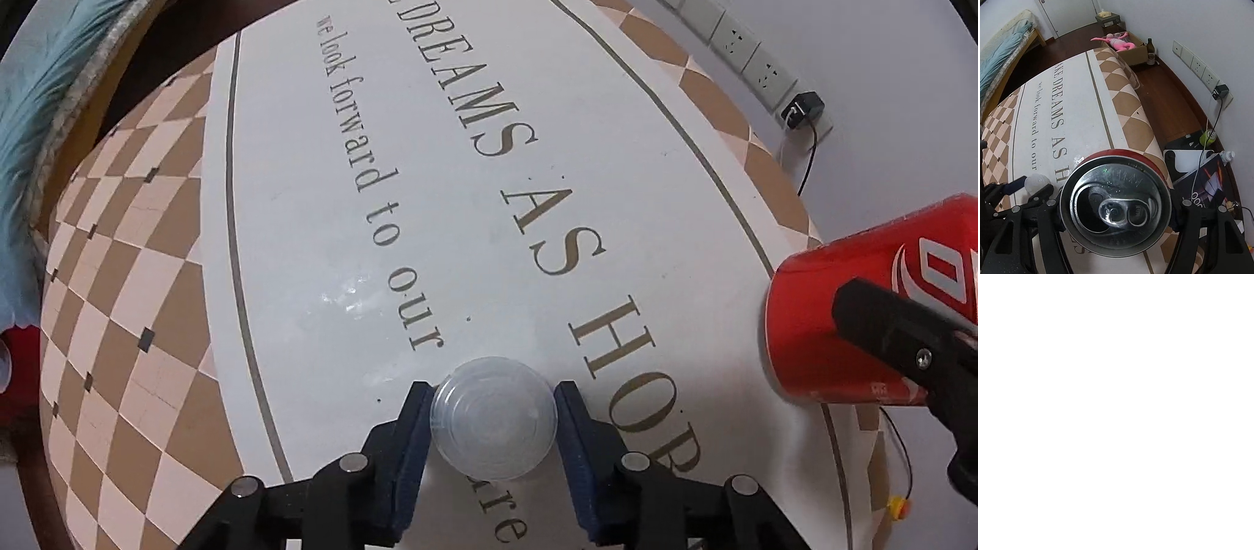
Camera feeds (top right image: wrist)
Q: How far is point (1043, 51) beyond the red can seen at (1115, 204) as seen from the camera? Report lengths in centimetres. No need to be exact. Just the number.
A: 142
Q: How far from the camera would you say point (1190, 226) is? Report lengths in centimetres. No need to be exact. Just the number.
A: 5
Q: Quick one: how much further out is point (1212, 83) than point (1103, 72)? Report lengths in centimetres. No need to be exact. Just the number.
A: 16
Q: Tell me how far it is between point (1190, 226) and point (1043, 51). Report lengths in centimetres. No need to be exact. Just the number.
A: 236
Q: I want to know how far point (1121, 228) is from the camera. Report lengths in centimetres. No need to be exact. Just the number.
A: 7
